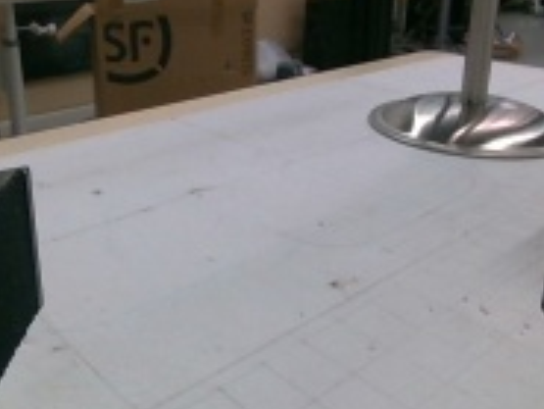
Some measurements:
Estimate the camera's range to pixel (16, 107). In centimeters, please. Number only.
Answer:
187.4
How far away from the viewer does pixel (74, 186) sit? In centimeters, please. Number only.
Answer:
35.8
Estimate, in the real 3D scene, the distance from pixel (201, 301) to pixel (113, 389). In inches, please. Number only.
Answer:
2.3
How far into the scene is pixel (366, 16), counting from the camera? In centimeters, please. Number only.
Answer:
149.2
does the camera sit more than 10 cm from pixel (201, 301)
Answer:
Yep
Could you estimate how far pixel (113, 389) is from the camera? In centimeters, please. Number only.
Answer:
20.6
